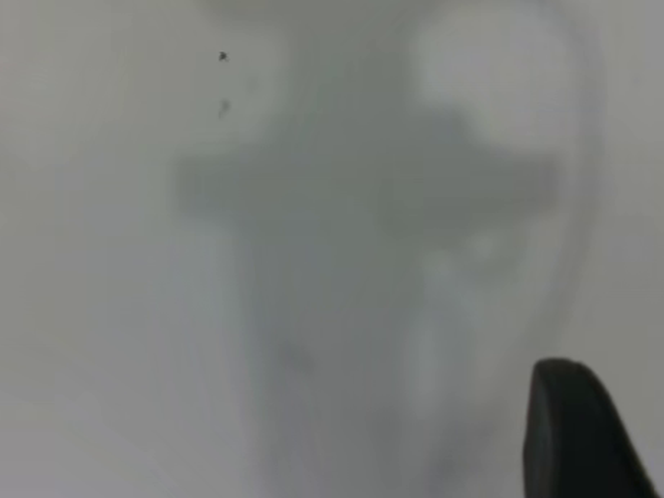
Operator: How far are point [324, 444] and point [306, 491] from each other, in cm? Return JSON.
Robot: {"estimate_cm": 2.5}
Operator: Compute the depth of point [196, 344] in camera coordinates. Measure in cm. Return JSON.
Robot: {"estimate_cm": 40.0}
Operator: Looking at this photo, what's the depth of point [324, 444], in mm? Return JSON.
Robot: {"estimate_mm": 407}
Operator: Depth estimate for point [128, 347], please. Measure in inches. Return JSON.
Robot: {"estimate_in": 15.8}
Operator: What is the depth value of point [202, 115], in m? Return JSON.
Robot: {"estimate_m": 0.375}
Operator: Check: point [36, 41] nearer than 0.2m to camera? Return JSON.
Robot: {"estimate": false}
